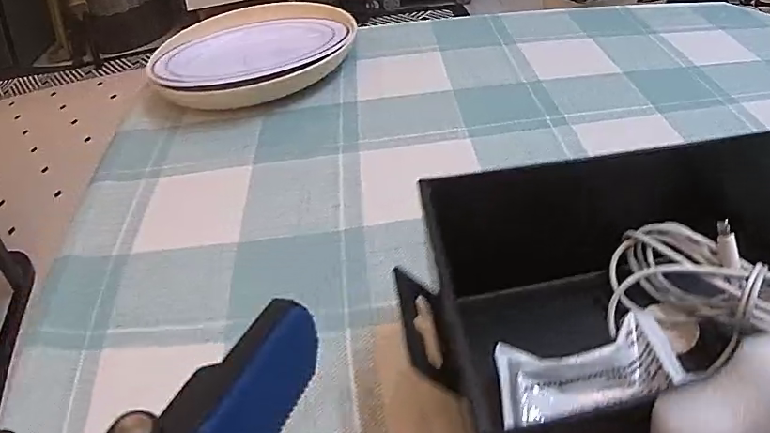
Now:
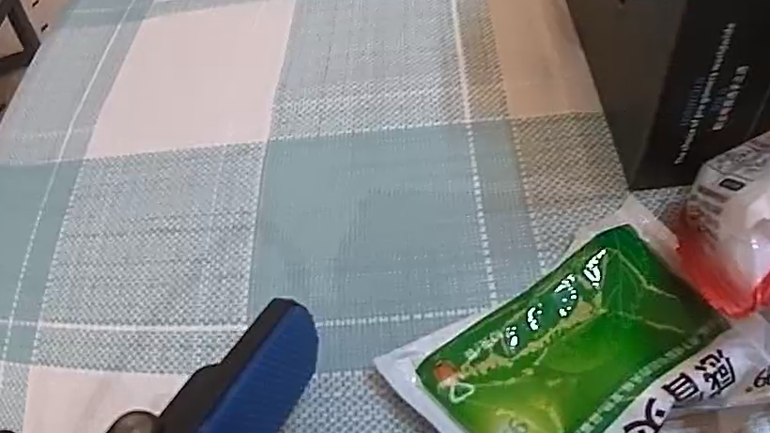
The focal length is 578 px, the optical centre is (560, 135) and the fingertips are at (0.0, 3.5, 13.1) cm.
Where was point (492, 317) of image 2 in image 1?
out of view
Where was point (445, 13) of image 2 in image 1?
[342, 363]
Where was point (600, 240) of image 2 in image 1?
out of view
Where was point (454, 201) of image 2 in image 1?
out of view
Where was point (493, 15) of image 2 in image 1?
[381, 365]
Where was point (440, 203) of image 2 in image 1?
out of view
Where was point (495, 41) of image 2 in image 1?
[383, 394]
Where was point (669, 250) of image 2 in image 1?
out of view
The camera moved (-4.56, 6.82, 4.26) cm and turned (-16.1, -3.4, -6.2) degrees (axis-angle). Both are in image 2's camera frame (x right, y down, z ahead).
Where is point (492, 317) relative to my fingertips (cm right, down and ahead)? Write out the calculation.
Match in image 1: out of view, so can't triangulate
Estimated depth: about 12.5 cm
Right of the camera: about -1.5 cm
Down from the camera: about 4.1 cm
Offset = (right, down, depth) - fingertips = (-1.5, 4.1, 12.5) - (0.0, 3.5, 13.1) = (-1.5, 0.6, -0.6) cm
Between the fingers? yes
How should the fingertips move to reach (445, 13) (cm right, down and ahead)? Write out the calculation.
Match in image 1: (342, 363)
Lens distortion: too large to triangulate
Estimated depth: about 20.8 cm
Right of the camera: about -4.3 cm
Down from the camera: about -4.5 cm
Offset = (right, down, depth) - fingertips = (-4.3, -4.5, 20.8) - (0.0, 3.5, 13.1) = (-4.3, -8.0, 7.7) cm
Between the fingers? no
